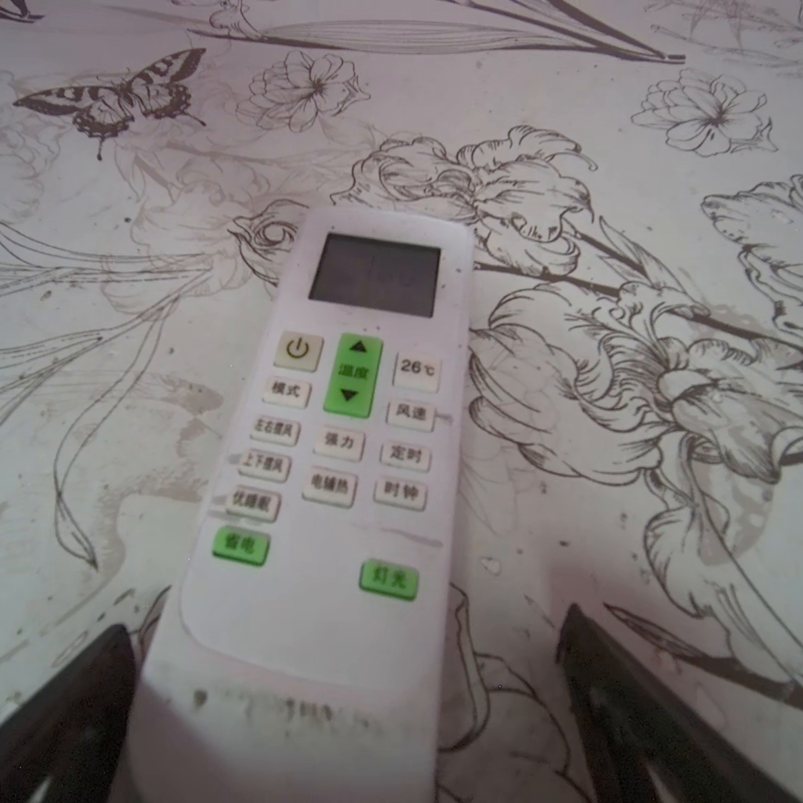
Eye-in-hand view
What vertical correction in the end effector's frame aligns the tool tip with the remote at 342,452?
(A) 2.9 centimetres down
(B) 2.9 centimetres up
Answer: B
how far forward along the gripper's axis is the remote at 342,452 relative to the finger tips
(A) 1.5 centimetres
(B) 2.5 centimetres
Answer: B
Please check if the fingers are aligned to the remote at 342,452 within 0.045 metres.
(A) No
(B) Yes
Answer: B
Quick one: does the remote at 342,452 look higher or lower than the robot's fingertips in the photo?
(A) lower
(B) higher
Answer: B
